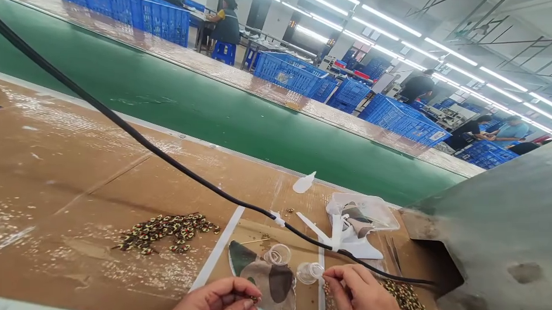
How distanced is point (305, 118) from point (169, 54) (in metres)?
0.857

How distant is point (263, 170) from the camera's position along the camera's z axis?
0.501 meters

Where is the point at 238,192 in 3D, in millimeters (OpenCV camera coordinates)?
(-80, 109, 410)

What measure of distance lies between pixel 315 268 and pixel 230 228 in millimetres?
172

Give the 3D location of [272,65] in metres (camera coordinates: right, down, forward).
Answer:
(-0.018, -0.759, 1.235)

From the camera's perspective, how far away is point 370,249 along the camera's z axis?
0.374 meters

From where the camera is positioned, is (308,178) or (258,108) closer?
(308,178)

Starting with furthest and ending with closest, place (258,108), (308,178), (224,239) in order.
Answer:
1. (258,108)
2. (308,178)
3. (224,239)

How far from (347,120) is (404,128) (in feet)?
1.928

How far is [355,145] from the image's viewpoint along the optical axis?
0.904 m

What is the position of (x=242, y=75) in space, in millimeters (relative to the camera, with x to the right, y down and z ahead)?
(-207, -667, 1228)

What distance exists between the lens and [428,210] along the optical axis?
18.09 inches

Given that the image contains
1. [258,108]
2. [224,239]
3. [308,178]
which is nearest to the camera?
[224,239]

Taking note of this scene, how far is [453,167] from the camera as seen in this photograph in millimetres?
1182

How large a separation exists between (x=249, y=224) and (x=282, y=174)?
0.659 feet

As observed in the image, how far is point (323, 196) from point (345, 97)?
295.3 centimetres

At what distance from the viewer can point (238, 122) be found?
67.8cm

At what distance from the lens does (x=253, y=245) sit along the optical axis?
0.324 metres

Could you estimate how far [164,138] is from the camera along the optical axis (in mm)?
483

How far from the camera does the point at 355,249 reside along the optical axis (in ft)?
1.208

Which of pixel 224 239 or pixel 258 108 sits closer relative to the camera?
pixel 224 239

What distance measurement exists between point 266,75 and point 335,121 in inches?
25.25
